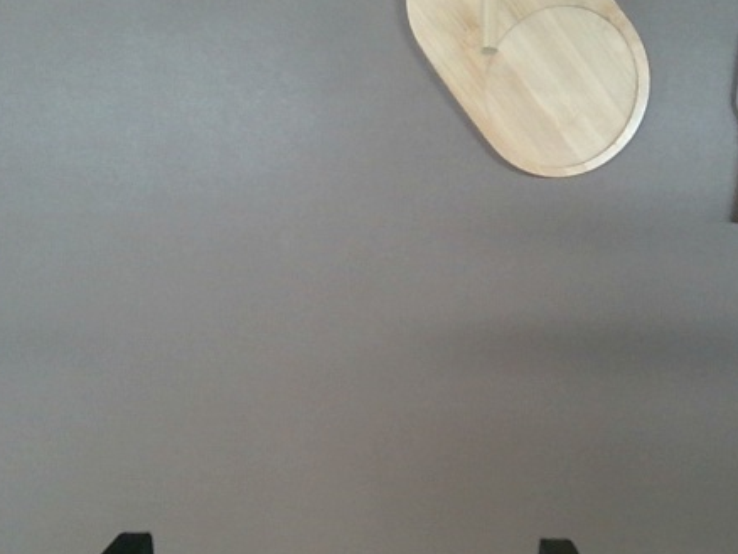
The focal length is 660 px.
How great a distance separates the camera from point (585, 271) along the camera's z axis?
54.9 cm

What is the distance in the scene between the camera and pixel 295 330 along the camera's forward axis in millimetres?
566

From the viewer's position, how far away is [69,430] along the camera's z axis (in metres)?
0.589

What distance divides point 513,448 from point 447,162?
0.260 m

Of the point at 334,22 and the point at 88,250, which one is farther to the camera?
the point at 88,250

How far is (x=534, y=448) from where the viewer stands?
57.8cm

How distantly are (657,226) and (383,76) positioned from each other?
0.257 meters

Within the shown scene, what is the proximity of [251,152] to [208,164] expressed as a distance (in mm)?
37

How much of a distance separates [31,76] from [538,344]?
1.540ft

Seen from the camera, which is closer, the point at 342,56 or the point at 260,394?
the point at 342,56

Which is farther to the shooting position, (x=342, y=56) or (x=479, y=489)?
(x=479, y=489)

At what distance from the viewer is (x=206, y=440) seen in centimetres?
58.6

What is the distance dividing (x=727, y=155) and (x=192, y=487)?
1.789 ft

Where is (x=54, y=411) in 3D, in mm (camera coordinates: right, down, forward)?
(-283, 122, 586)

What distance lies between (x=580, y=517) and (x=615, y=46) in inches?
16.13

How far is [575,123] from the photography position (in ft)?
1.708

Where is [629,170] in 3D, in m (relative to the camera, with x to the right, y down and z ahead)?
(0.213, -0.086, 0.534)

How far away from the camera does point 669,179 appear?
1.753ft

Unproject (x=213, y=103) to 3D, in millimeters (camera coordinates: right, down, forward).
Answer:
(-124, -138, 536)

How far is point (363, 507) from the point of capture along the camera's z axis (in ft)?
1.947

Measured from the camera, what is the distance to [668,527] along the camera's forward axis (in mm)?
587
